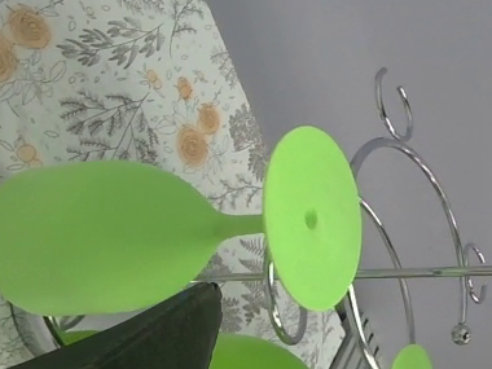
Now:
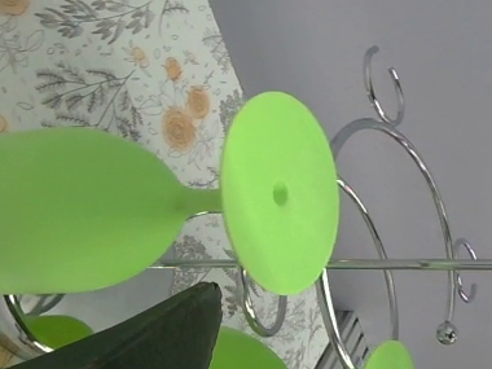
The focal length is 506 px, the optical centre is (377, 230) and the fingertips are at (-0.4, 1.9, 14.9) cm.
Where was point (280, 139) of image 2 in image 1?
[308, 169]
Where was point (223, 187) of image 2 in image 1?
[264, 216]
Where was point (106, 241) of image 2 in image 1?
[145, 266]
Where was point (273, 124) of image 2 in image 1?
[305, 158]
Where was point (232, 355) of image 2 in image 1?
[257, 362]
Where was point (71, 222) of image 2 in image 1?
[112, 250]
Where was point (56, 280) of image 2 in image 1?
[96, 302]
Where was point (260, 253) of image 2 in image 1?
[296, 274]
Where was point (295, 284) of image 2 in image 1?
[327, 300]
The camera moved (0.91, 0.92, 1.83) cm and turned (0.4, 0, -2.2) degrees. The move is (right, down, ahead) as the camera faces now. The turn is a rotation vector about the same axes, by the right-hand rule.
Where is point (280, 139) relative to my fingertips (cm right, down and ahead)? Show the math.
In image 1: (308, 169)
Lens distortion: small
Corrected for the turn = (308, 169) rotated by (-0.4, 0, 2.2) degrees = (310, 170)
Disparity in y = 170 − 139 = 31 px
Pixels from centre = 170 − 230 = -60 px
Depth = (focal length × move down − pixels from centre × move ahead) ÷ disparity = (506 × 0.92 − (-60) × 1.83) ÷ 31 = (465.52 − (-109.8)) ÷ 31 = 575.32 ÷ 31 = 18.6 cm
Right of the camera = (x − centre x) × depth ÷ focal length = (280 − 377) × 18.6 ÷ 506 = -3.6 cm
Down from the camera = (y − centre y) × depth ÷ focal length = (139 − 230) × 18.6 ÷ 506 = -3.3 cm
Offset = (right, down, depth) − fingertips = (-3.6, -3.3, 18.6) − (-0.4, 1.9, 14.9) = (-3.2, -5.2, 3.7) cm
Between the fingers? no
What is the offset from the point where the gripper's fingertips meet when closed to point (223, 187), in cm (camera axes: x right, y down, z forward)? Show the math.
In image 1: (264, 216)
Lens distortion: small
Corrected for the turn = (264, 216) rotated by (-0.4, 0, 2.2) degrees = (265, 215)
Disparity in x = 265 − 223 = 42 px
Pixels from centre = 265 − 377 = -112 px
Depth = (focal length × move right − pixels from centre × move ahead) ÷ disparity = (506 × 0.91 − (-112) × 1.83) ÷ 42 = (460.46 − (-204.96)) ÷ 42 = 665.42 ÷ 42 = 15.8 cm
Right of the camera = (x − centre x) × depth ÷ focal length = (223 − 377) × 15.8 ÷ 506 = -4.8 cm
Down from the camera = (y − centre y) × depth ÷ focal length = (187 − 230) × 15.8 ÷ 506 = -1.3 cm
Offset = (right, down, depth) − fingertips = (-4.8, -1.3, 15.8) − (-0.4, 1.9, 14.9) = (-4.4, -3.2, 0.9) cm
Between the fingers? no
